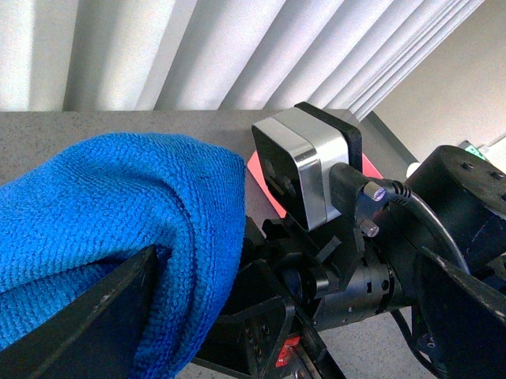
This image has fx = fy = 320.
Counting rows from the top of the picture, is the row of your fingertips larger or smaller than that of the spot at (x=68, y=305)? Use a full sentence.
The row number is smaller for the fingertips.

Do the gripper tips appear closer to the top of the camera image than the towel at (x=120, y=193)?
No.

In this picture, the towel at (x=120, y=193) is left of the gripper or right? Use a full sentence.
Relative to the end effector, the towel at (x=120, y=193) falls on the left.

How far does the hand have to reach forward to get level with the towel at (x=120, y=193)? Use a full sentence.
The axial distance from the jaws to the towel at (x=120, y=193) is 0.8 cm.

